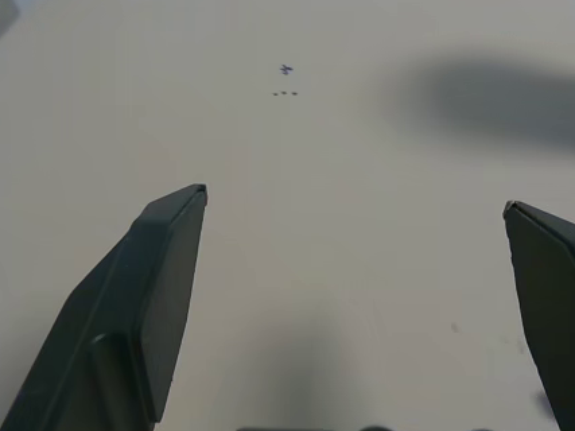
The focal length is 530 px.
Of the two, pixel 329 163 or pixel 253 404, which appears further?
pixel 329 163

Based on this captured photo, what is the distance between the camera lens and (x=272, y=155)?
281 millimetres

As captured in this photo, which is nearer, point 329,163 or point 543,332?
point 543,332

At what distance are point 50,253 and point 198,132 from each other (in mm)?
102

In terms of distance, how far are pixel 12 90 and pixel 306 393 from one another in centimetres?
29.8

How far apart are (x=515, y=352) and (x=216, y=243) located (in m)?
0.132

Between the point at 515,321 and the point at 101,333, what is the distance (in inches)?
6.25

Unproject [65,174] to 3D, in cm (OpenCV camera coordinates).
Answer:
(-11.9, -2.2, 29.1)

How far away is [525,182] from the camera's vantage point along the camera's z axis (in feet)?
0.773

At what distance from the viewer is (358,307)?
20.8 centimetres

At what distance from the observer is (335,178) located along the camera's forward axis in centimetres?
26.0

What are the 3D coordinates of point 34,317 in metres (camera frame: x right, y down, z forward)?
(-0.105, 0.042, 0.227)

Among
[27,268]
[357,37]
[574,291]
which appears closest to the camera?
[574,291]

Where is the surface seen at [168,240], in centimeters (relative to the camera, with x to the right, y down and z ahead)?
(-2.1, 0.4, 9.9)

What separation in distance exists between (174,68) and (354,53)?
121 mm

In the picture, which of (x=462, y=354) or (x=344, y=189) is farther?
(x=344, y=189)

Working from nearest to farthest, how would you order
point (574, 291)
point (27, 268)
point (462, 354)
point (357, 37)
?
1. point (574, 291)
2. point (462, 354)
3. point (27, 268)
4. point (357, 37)

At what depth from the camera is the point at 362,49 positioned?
1.092ft

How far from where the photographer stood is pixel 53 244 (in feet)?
0.838

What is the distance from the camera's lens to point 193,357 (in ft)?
0.679

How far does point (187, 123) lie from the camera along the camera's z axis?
12.27 inches

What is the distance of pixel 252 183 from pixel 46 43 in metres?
0.245

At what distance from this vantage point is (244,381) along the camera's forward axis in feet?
0.643
